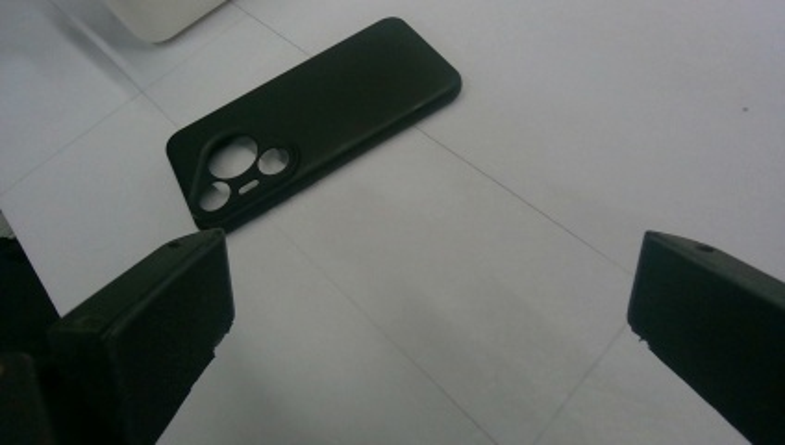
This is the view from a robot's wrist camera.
[request] What is the longest dimension of the black phone case? Answer in mm. A rough figure will do.
[reply] 162
